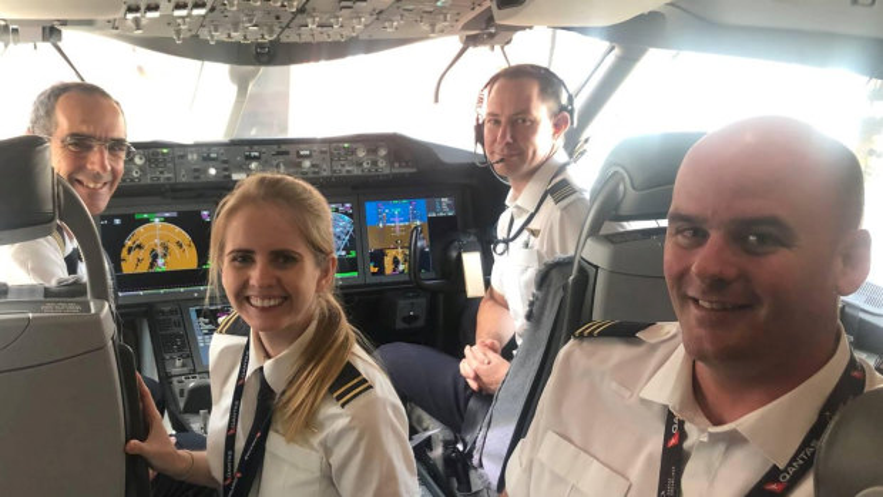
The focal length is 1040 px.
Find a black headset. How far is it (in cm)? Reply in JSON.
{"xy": [544, 90], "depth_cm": 212.0}
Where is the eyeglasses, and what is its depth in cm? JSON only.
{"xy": [91, 143], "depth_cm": 194.0}
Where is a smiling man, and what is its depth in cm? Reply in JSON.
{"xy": [517, 244], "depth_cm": 212.9}
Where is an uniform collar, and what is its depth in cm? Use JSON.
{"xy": [761, 422], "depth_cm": 122.8}
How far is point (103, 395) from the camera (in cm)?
137.2
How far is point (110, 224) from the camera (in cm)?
241.0
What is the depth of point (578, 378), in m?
1.405
